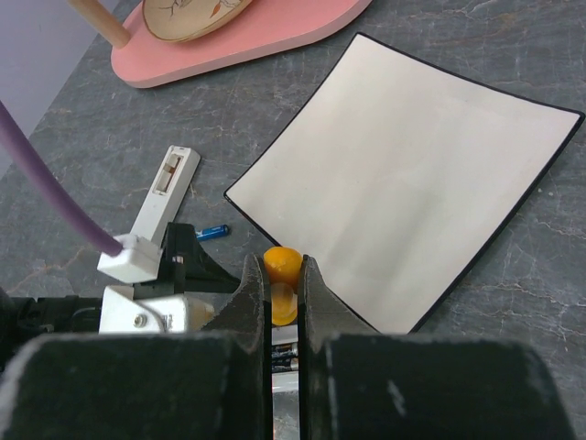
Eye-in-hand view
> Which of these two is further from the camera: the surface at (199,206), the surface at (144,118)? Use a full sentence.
Between the surface at (199,206) and the surface at (144,118), the object deeper in the scene is the surface at (144,118).
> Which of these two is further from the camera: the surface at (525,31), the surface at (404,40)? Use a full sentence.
Between the surface at (525,31) and the surface at (404,40), the object deeper in the scene is the surface at (404,40).
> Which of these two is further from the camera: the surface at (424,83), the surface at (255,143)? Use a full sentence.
Between the surface at (424,83) and the surface at (255,143), the object deeper in the scene is the surface at (255,143).
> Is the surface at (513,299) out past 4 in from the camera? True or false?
True
